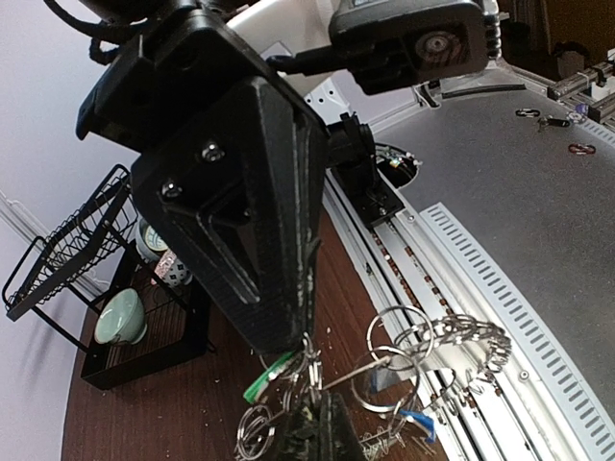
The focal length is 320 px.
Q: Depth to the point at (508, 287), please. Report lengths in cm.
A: 33.4 cm
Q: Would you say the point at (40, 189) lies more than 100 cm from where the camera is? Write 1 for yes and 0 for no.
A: 0
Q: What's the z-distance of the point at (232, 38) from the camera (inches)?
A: 3.2 in
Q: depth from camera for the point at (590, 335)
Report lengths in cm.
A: 24.9 cm
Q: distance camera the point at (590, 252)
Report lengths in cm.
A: 30.3 cm
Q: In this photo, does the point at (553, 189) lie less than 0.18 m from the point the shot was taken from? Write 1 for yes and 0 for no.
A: 0
